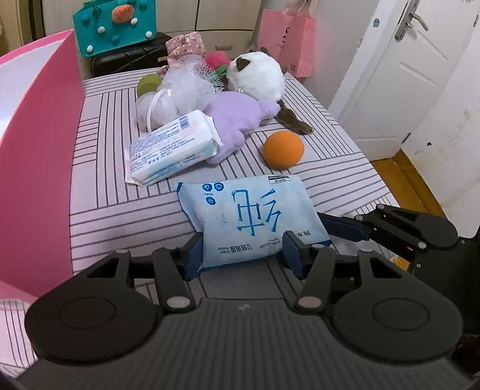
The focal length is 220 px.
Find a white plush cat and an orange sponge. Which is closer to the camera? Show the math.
White plush cat: at (257, 75), depth ≈ 25.1 cm
Orange sponge: at (283, 148), depth ≈ 21.3 cm
Comparison: 21.3 < 25.1
Closer to the camera: orange sponge
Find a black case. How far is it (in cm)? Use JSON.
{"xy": [129, 57], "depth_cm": 61.9}
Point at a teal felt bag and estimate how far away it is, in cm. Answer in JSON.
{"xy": [115, 25], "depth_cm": 51.7}
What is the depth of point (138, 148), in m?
0.184
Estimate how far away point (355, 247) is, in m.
0.193
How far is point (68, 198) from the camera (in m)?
0.158
